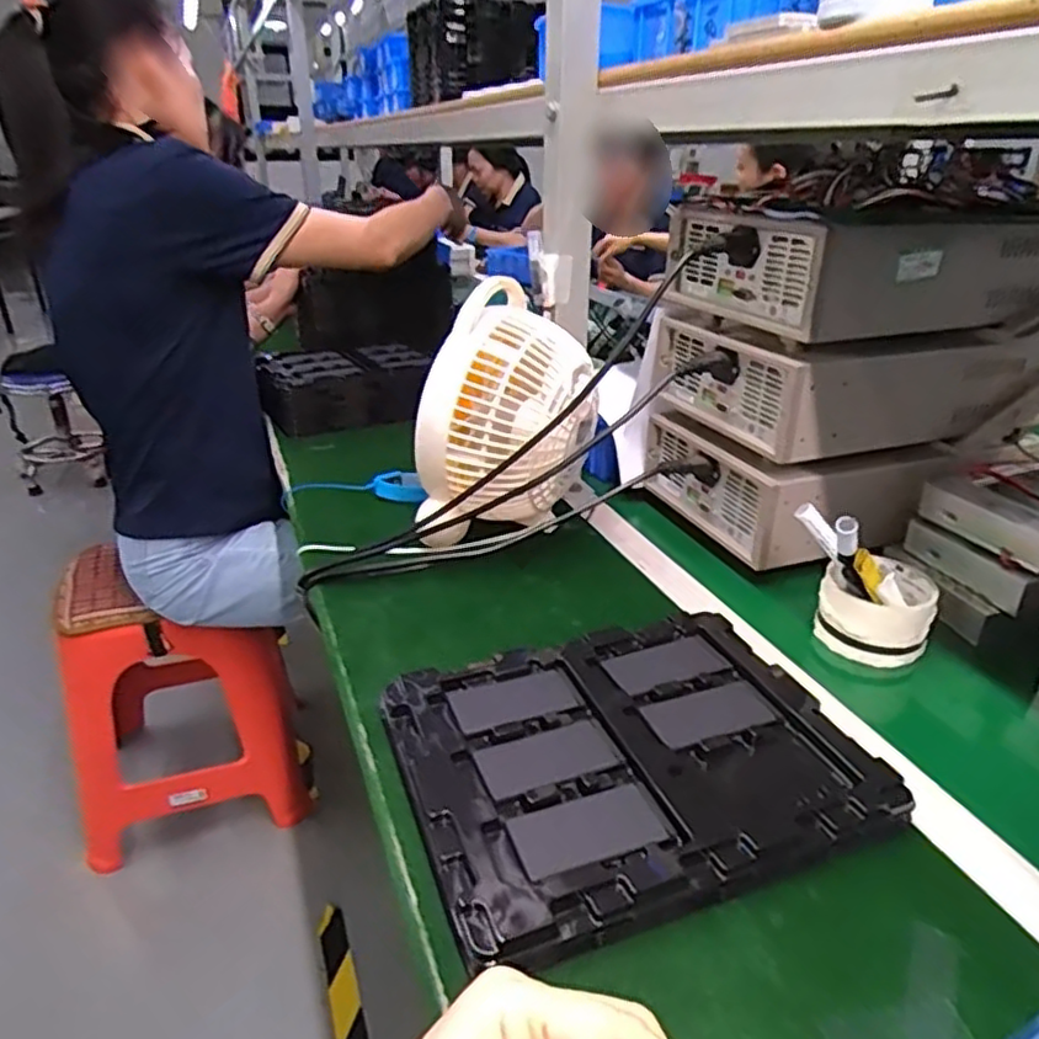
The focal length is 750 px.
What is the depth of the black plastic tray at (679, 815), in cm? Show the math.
Opposite edges: (451, 928), (903, 780)
True size ≈ 30.6 cm
Size in pixels = √((903 − 451)² + (928 − 780)²) = 476 px
Distance from the camera = focal length × true size / size in pixels = 750 × 30.6 / 476 = 48.2 cm
